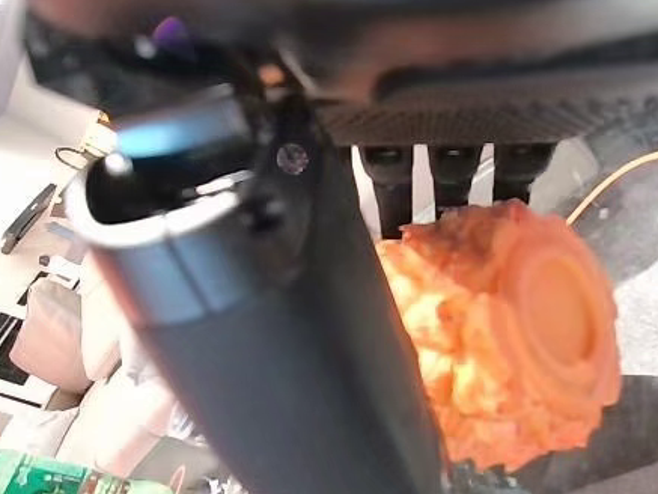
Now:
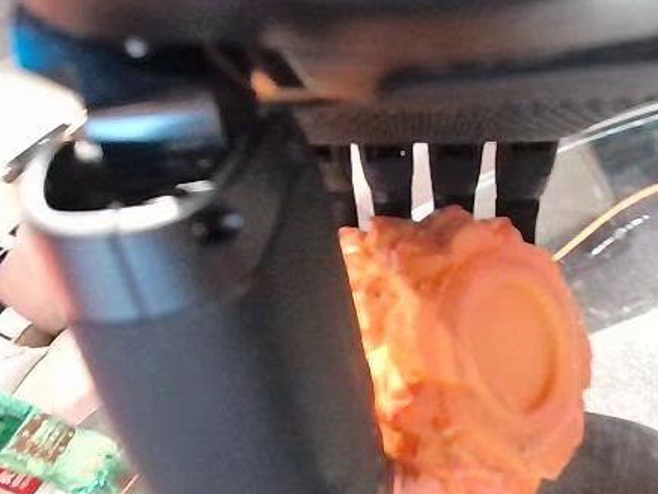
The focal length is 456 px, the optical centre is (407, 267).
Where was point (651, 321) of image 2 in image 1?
[654, 281]
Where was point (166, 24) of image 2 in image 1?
on the gripper
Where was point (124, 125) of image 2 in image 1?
moved
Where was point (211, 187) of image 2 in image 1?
moved
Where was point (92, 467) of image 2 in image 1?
out of view
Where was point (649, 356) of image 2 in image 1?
out of view
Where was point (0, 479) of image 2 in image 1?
out of view
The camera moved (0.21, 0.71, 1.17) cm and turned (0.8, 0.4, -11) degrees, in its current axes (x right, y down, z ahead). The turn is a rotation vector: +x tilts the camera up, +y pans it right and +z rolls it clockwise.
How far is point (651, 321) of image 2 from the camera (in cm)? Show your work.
Same point in image 1: (654, 281)
Lens distortion: small
Corrected for the turn = (654, 281) rotated by (-0.8, -0.4, 11) degrees = (642, 334)
Shift in y = 334 - 321 = 13 px
Pixels from centre = 334 - 267 = 67 px
Depth = (focal length * move down - pixels from centre * move ahead) / shift = (456 * 0.71 - 67 * 1.17) / 13 = (323.76 - 78.39) / 13 = 245.37 / 13 = 18.9 cm
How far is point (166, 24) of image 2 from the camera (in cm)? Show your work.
Same point in image 1: it moves with the camera, so can't triangulate
Depth by eye ~ 4.7 cm
